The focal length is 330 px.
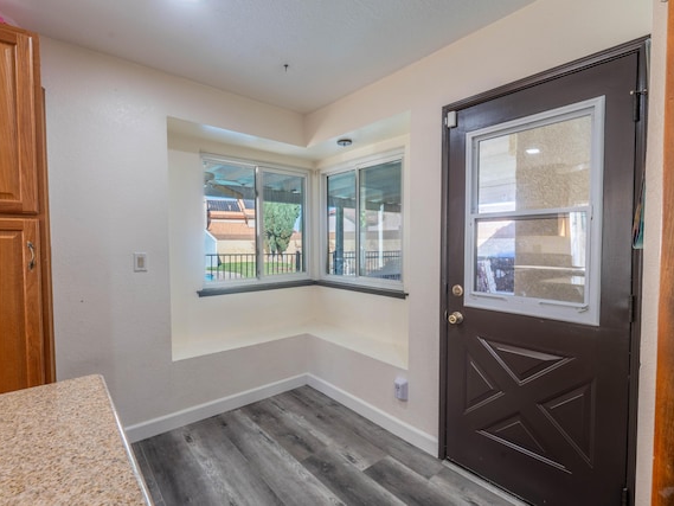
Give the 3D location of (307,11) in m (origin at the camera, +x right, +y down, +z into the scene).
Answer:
(-0.15, -1.19, 1.63)

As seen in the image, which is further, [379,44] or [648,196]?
[379,44]

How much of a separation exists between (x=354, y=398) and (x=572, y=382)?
61.3 inches

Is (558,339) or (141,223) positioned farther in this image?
(141,223)

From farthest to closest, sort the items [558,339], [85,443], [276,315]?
[276,315] > [558,339] > [85,443]

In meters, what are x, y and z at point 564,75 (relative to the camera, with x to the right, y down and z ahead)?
(1.02, -0.80, 1.49)

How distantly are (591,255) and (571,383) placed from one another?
1.93 feet

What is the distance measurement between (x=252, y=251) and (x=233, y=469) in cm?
184

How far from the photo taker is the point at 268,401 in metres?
2.77

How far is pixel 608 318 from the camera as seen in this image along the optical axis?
140cm

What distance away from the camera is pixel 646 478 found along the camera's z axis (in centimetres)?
95

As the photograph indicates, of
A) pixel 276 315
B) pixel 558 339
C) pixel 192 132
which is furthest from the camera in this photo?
pixel 276 315

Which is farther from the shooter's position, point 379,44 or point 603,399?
point 379,44

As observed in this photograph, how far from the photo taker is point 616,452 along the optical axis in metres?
1.39

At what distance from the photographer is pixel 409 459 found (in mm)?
2031

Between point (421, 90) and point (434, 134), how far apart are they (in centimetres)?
31

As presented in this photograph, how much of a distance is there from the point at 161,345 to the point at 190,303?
0.57 metres

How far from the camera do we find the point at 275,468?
76.8 inches

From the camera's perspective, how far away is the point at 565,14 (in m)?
1.48

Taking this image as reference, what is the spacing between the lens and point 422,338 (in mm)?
2125

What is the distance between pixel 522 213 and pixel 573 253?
28cm

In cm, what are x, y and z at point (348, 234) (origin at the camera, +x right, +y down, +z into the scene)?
(12, -19, 333)

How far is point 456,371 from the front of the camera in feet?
6.33
